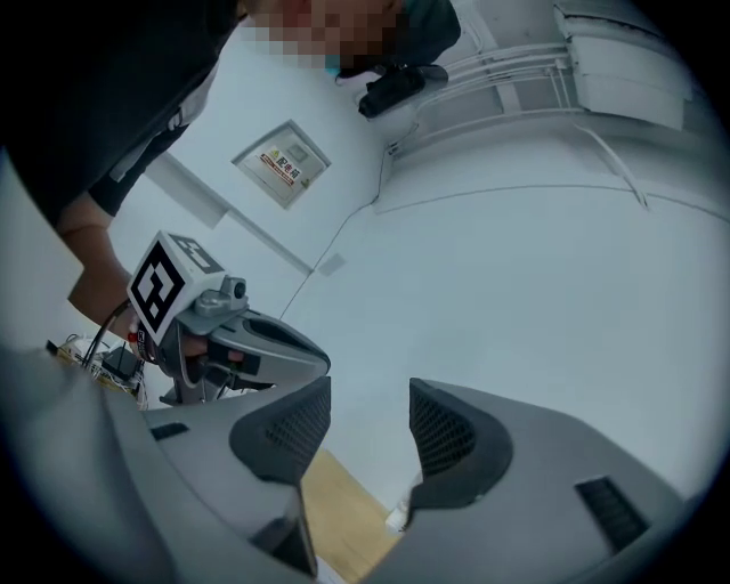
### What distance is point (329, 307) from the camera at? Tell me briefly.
Point (329, 307) sits 104.9 centimetres from the camera.

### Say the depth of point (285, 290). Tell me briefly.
Measured from the camera, point (285, 290) is 110.0 centimetres away.

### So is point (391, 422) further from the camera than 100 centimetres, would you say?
Nope

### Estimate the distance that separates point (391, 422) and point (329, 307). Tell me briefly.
A straight line from point (391, 422) to point (329, 307) would be 72.5 centimetres long.

